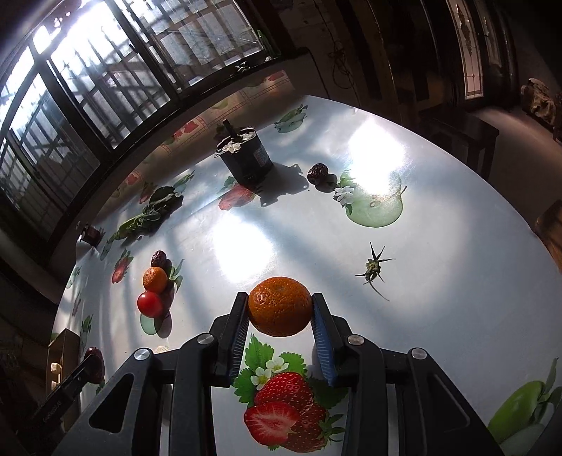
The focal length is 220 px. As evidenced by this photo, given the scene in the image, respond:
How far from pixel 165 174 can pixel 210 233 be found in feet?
1.185

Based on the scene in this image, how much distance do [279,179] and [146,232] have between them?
0.870 ft

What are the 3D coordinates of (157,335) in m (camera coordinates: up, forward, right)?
(-0.100, 0.190, -0.129)

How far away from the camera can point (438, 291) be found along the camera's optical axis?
10.8cm

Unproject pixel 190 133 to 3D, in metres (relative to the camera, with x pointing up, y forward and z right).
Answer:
(0.273, 0.459, -0.219)

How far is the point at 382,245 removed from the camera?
149 mm

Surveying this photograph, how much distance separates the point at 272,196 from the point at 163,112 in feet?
3.922

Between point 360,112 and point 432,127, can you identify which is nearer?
point 360,112

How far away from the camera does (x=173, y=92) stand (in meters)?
0.886

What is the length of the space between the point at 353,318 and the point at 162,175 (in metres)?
0.559

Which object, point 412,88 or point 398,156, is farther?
point 412,88

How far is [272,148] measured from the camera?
1.062 feet

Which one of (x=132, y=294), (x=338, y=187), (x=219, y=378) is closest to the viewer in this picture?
(x=219, y=378)

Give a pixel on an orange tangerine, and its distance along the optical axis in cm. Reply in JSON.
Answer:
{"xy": [280, 306], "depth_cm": 10.0}

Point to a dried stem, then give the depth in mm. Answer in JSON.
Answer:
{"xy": [373, 269], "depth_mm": 143}

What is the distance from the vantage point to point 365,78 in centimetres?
87.9

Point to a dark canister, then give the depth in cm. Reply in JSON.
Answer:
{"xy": [246, 160], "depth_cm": 25.5}

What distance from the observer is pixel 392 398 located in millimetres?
83

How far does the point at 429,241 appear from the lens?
125mm

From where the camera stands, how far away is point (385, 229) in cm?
15.4
